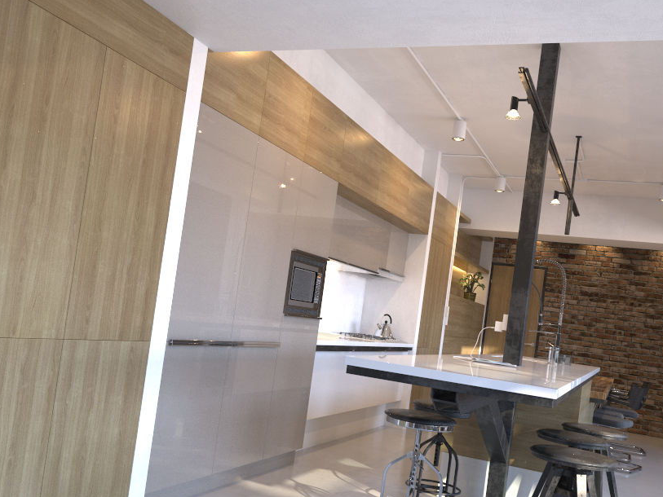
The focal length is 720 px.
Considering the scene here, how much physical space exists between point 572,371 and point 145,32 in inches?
129

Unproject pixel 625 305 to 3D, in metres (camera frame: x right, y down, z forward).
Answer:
(4.05, 0.78, 10.05)

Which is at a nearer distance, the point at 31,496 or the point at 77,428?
the point at 31,496

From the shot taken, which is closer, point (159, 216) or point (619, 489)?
point (159, 216)

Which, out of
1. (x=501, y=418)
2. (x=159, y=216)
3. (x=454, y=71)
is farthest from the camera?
(x=454, y=71)

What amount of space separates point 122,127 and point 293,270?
6.02 feet

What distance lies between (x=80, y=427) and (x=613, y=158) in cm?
570

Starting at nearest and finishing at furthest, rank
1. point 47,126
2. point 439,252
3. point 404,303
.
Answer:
point 47,126, point 404,303, point 439,252

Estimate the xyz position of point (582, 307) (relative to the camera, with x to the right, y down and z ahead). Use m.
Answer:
(3.53, 0.84, 10.26)

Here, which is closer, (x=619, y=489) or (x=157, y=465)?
(x=157, y=465)

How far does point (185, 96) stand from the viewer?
336cm

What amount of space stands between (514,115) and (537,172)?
630 mm

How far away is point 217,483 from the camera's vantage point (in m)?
4.02

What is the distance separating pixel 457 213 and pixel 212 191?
528 centimetres

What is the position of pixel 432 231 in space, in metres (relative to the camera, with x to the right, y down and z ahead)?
(1.05, -0.17, 7.58)

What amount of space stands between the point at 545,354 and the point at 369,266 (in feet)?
16.1

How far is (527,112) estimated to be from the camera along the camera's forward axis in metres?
5.90

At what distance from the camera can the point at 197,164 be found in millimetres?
3498

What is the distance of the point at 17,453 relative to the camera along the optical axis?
8.45ft

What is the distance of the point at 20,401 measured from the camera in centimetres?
257

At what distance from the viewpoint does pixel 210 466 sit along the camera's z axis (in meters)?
3.84

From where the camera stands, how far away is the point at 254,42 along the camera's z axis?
11.0 ft

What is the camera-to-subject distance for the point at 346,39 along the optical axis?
3177 millimetres
